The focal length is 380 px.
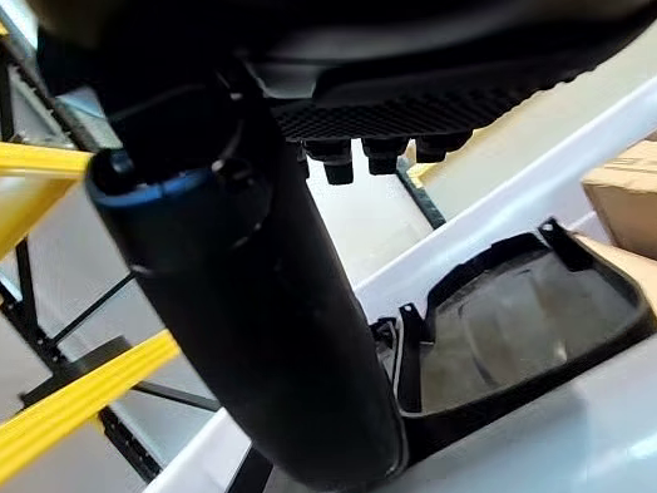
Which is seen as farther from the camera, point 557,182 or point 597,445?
point 557,182

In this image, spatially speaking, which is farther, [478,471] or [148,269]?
[478,471]

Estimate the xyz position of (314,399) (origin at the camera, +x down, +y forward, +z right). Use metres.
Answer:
(0.025, 0.061, -0.002)

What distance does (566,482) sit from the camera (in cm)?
7.5

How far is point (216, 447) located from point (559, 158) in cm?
42.3

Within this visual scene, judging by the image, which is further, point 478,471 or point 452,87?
point 478,471

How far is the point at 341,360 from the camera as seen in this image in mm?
61

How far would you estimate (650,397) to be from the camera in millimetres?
87

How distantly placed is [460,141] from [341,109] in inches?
1.89

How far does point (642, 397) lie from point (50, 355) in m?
1.10

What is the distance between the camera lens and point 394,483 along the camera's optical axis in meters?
0.12

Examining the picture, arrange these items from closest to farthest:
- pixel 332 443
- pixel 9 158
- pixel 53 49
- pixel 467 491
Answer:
pixel 53 49 < pixel 332 443 < pixel 467 491 < pixel 9 158

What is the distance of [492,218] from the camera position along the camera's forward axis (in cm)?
41.5

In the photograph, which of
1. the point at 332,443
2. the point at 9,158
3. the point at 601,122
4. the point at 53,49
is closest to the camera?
the point at 53,49

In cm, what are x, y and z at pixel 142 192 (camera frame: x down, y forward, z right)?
(-0.6, 4.7, -2.2)

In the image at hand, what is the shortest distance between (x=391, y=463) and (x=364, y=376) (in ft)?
0.08

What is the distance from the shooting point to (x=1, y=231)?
760 mm

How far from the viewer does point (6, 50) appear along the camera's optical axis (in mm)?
766

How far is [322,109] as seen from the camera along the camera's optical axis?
0.06 metres

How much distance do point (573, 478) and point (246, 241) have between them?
83 millimetres

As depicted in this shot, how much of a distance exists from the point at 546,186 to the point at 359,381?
414 millimetres

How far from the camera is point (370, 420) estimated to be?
69 millimetres

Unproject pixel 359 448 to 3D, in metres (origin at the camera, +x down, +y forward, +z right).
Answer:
(0.039, 0.070, 0.006)
